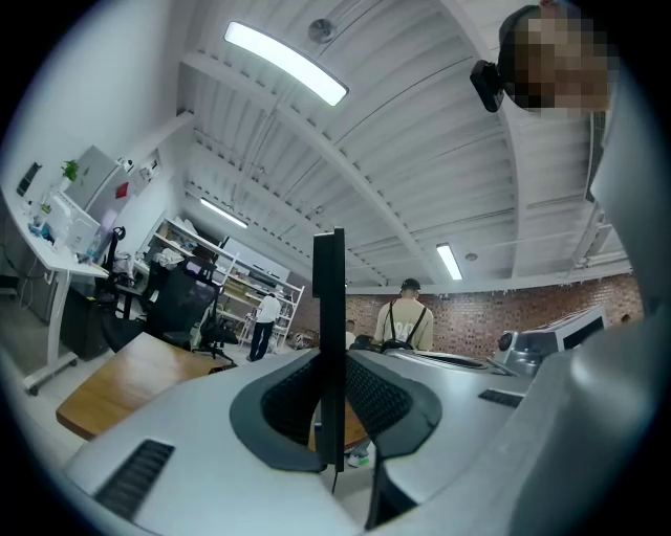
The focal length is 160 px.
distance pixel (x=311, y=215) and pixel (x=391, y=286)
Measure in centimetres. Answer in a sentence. The direct distance between pixel (x=311, y=215) and pixel (x=391, y=286) works out to 298 cm.
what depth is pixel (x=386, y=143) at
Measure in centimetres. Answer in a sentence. The camera is separated from pixel (x=386, y=143) by 144 cm.
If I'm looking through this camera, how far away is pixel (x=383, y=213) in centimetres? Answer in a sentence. Pixel (x=383, y=213) sits 211 cm from the camera.
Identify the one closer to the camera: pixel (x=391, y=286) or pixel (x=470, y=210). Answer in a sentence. Of pixel (x=391, y=286) and pixel (x=470, y=210), nearest the camera position is pixel (x=470, y=210).
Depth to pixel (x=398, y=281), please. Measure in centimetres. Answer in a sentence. From the lens, pixel (x=398, y=281) is about 431 cm away.
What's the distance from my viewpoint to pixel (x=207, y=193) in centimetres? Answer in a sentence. In camera coordinates, pixel (x=207, y=193) has a depth of 307 cm.
